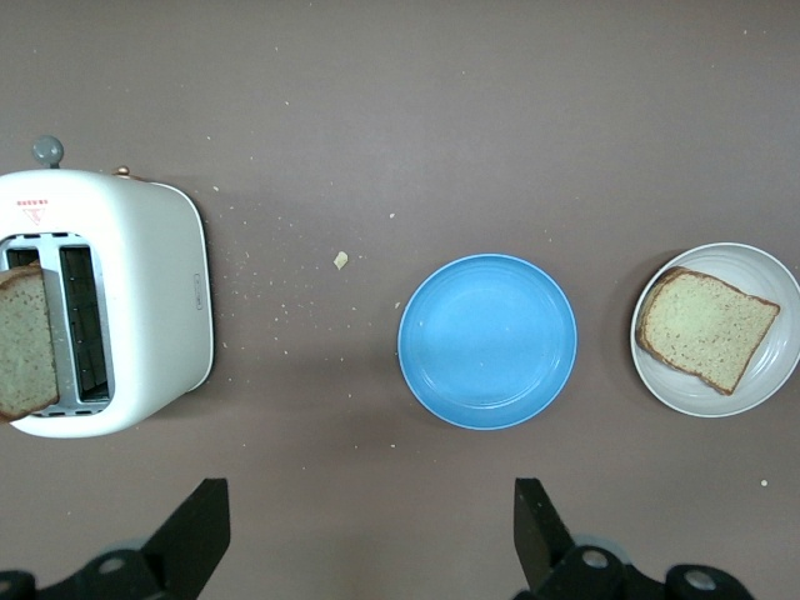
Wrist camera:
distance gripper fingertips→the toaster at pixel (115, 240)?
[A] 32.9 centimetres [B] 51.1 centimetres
[A]
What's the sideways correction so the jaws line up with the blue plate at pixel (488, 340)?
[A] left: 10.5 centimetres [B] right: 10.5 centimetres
[B]
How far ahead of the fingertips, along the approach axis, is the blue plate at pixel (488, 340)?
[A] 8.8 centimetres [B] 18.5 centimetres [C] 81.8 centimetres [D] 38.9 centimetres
[D]
